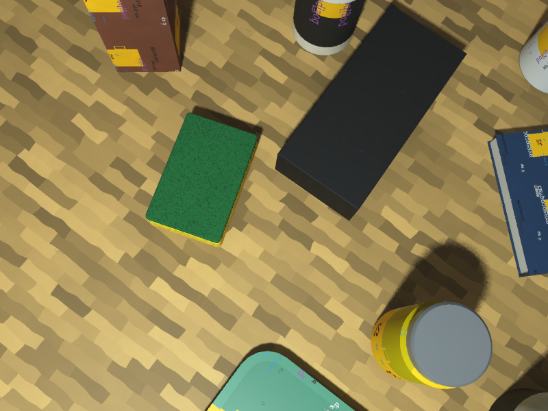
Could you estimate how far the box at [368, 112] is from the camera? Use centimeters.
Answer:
48.0 cm
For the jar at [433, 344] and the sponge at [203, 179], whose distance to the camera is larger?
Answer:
the sponge
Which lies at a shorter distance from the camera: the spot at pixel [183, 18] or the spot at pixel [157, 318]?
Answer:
the spot at pixel [157, 318]
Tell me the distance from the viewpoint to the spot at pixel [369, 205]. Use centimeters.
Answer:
50.6 cm
